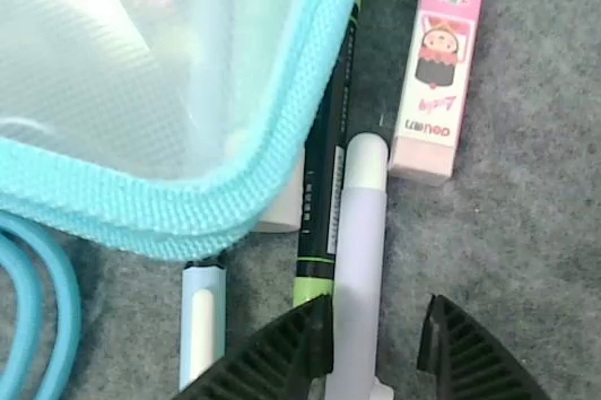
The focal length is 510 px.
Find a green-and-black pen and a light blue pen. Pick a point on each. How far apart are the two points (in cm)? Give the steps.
Green-and-black pen: at (322, 202), depth ≈ 12.9 cm
Light blue pen: at (200, 327), depth ≈ 12.1 cm
Gap across the image ≈ 4.1 cm
Depth gap = 12.9 − 12.1 = 0.8 cm
Straight-line distance = √(gap across the image² + depth gap²) = √(4.1² + 0.8²) = 4.2 cm
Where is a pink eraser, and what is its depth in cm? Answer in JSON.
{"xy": [440, 68], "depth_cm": 13.0}
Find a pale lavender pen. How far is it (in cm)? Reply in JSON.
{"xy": [362, 244], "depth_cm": 12.7}
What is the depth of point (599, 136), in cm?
14.6
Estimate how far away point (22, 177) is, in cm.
9.1
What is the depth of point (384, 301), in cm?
13.5
